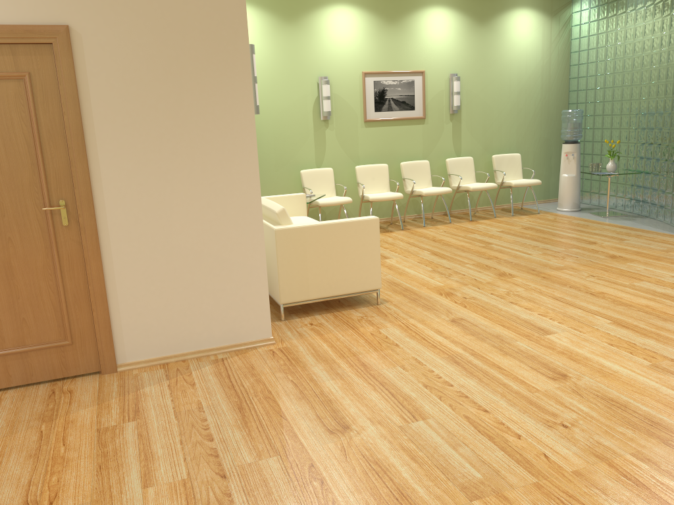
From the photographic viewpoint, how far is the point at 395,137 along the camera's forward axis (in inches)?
339

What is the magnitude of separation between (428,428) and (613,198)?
23.7 ft

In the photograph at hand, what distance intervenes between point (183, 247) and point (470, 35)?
6617 millimetres

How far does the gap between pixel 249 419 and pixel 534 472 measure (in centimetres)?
143

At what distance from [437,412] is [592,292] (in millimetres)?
2527

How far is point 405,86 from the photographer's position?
8.52 meters

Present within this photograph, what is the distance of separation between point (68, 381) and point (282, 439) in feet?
5.38

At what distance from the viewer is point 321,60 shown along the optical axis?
8017 millimetres

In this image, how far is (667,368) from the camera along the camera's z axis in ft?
11.3

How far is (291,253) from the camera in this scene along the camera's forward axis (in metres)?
4.50

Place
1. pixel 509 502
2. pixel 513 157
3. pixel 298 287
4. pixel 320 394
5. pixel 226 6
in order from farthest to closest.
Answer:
pixel 513 157, pixel 298 287, pixel 226 6, pixel 320 394, pixel 509 502

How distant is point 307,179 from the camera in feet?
26.4

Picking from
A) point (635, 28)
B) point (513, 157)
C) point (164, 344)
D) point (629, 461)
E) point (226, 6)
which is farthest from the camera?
point (513, 157)

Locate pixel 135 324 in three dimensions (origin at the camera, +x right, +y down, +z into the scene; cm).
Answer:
(-130, 47, 377)

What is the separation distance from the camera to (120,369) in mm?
3776

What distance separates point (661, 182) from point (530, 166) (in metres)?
2.22

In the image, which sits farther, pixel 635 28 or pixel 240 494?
pixel 635 28

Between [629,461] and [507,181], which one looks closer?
[629,461]

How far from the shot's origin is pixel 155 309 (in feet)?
12.5

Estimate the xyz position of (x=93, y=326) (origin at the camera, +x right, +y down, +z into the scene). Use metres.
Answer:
(-1.54, 0.47, 3.69)

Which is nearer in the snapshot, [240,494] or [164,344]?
[240,494]

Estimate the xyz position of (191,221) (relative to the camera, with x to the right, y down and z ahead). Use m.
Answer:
(-0.94, -0.20, 3.77)

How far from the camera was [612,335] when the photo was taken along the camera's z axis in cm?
397
